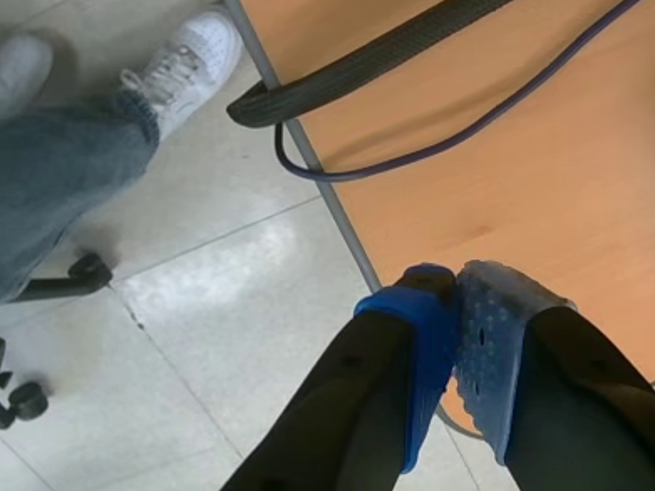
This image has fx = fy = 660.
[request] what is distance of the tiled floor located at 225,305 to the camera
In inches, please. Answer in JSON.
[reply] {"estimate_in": 50.3}
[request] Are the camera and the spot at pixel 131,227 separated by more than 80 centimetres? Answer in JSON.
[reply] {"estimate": true}
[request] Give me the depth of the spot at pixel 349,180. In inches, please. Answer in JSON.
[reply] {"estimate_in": 14.2}
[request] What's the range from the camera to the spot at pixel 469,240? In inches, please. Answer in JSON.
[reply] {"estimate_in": 15.0}
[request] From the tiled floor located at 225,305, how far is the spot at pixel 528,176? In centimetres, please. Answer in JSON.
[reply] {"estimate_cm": 97.9}
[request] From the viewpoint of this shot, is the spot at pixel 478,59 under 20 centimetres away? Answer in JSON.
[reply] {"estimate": false}
